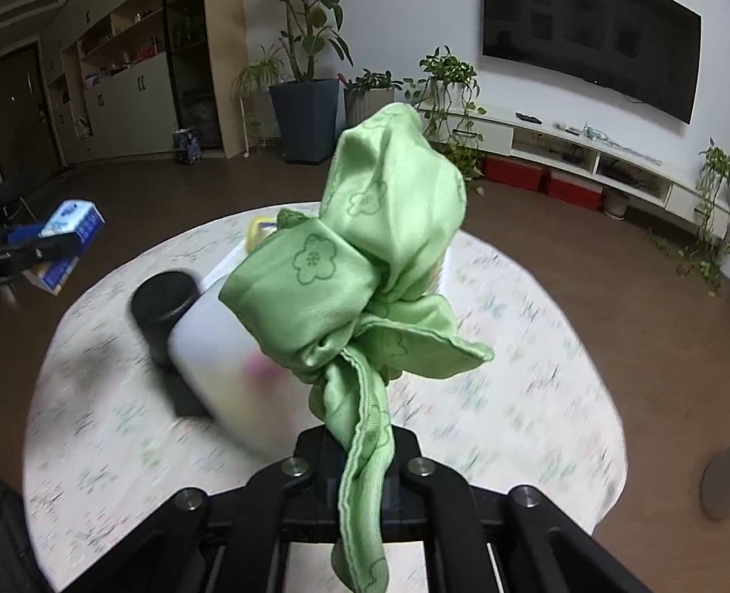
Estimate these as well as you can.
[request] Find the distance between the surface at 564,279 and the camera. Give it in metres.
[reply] Roughly 1.198 m.
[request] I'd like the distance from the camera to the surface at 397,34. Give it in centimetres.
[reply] It's 160.9 cm away.
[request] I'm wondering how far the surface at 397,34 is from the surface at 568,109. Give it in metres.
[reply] 1.088 m or so.
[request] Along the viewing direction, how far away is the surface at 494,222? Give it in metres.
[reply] The surface at 494,222 sits about 1.499 m away.
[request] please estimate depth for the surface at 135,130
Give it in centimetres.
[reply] That's 242.7 cm.
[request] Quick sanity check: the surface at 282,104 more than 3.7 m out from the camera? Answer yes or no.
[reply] No
